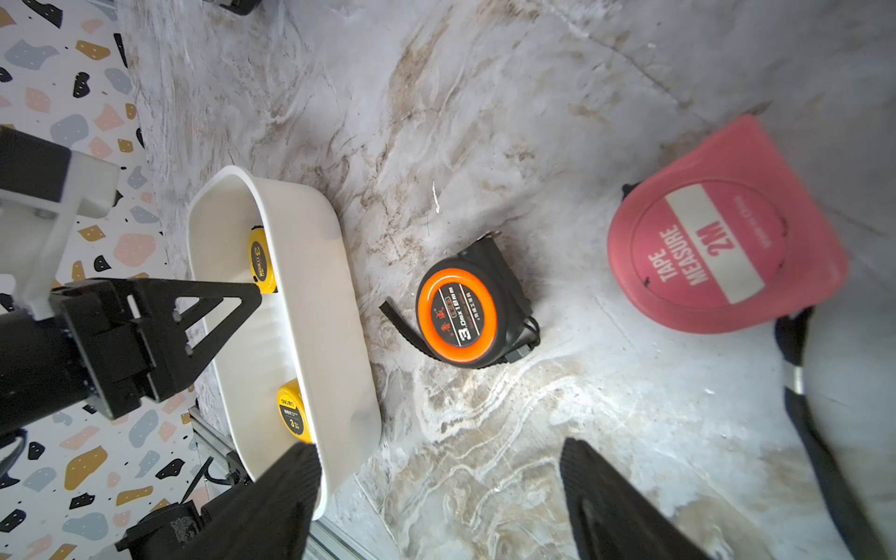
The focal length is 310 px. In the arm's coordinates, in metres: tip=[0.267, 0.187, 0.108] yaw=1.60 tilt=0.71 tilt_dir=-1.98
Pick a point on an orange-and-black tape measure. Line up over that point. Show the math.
Orange-and-black tape measure: pixel (477, 325)
Going straight down, the gripper lands at: (551, 353)
Offset right in the image ≈ -0.023 m
Offset up in the image ≈ 0.020 m
Image right, in the arm's axes = (cos(yaw), sin(yaw)) = (cos(1.60), sin(1.60)) = (-0.029, 1.000)
Image up, in the arm's axes = (-sin(yaw), cos(yaw)) = (-1.000, -0.029)
Move = offset right × image right + offset up × image up = -0.023 × (-0.029, 1.000) + 0.020 × (-1.000, -0.029) = (-0.019, -0.024) m
New position = tip + move = (0.267, 0.187) + (-0.019, -0.024) = (0.248, 0.163) m
Distance to move = √((-0.019)² + (-0.024)²) = 0.031 m
Lined up before moving (within 0.02 m)? 0.031 ≥ 0.02, so no
